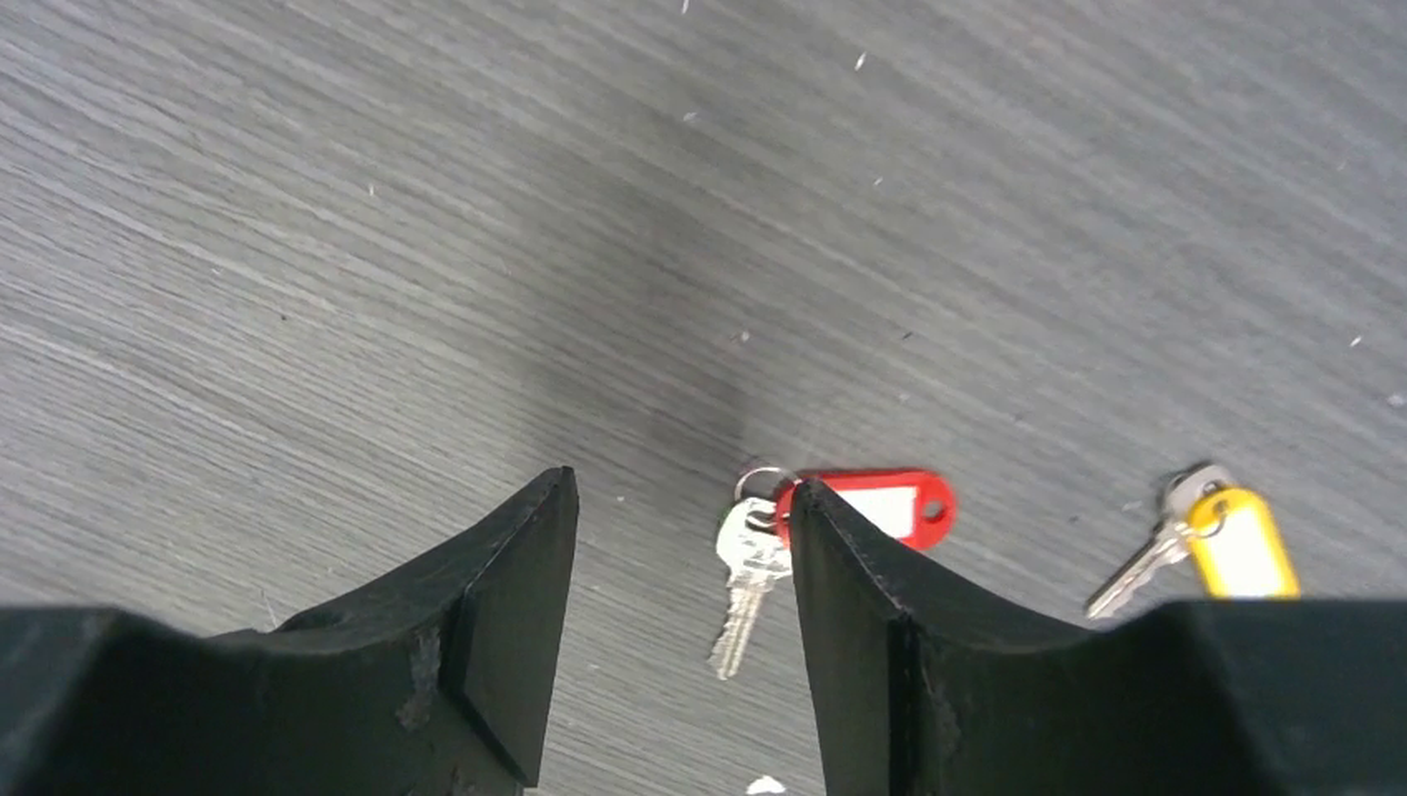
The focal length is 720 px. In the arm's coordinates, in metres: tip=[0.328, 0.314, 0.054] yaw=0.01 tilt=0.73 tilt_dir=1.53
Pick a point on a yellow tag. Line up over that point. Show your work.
Yellow tag: at (1233, 543)
Going straight down, the gripper lands at: (676, 455)
Offset right in the picture ≈ 0.152 m
Offset up in the picture ≈ -0.026 m
Picture right, in the arm's axes = (cos(yaw), sin(yaw)) = (cos(0.01), sin(0.01)) = (1.000, 0.010)
Picture up, in the arm's axes = (-sin(yaw), cos(yaw)) = (-0.010, 1.000)
Move = offset right * picture right + offset up * picture up = 0.152 * (1.000, 0.010) + (-0.026) * (-0.010, 1.000) = (0.152, -0.024) m
Target = tip + move = (0.328, 0.314) + (0.152, -0.024) = (0.480, 0.290) m
Distance to move = sqrt(0.152^2 + (-0.024)^2) = 0.154 m
Lined up before moving (within 0.02 m)? 0.154 >= 0.02, so no
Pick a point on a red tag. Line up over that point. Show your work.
Red tag: at (906, 498)
Going straight down, the gripper lands at: (676, 455)
Offset right in the picture ≈ 0.060 m
Offset up in the picture ≈ -0.012 m
Picture right, in the arm's axes = (cos(yaw), sin(yaw)) = (cos(0.01), sin(0.01)) = (1.000, 0.010)
Picture up, in the arm's axes = (-sin(yaw), cos(yaw)) = (-0.010, 1.000)
Move = offset right * picture right + offset up * picture up = 0.060 * (1.000, 0.010) + (-0.012) * (-0.010, 1.000) = (0.060, -0.011) m
Target = tip + move = (0.328, 0.314) + (0.060, -0.011) = (0.388, 0.303) m
Distance to move = sqrt(0.060^2 + (-0.011)^2) = 0.061 m
Lined up before moving (within 0.02 m)? 0.061 >= 0.02, so no
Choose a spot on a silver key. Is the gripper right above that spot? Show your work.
Silver key: at (1165, 551)
Going straight down, the gripper lands at: (676, 455)
Offset right in the picture ≈ 0.135 m
Offset up in the picture ≈ -0.029 m
Picture right, in the arm's axes = (cos(yaw), sin(yaw)) = (cos(0.01), sin(0.01)) = (1.000, 0.010)
Picture up, in the arm's axes = (-sin(yaw), cos(yaw)) = (-0.010, 1.000)
Move = offset right * picture right + offset up * picture up = 0.135 * (1.000, 0.010) + (-0.029) * (-0.010, 1.000) = (0.135, -0.028) m
Target = tip + move = (0.328, 0.314) + (0.135, -0.028) = (0.463, 0.286) m
Distance to move = sqrt(0.135^2 + (-0.028)^2) = 0.138 m
Lined up (within 0.02 m)? 0.138 >= 0.02, so no
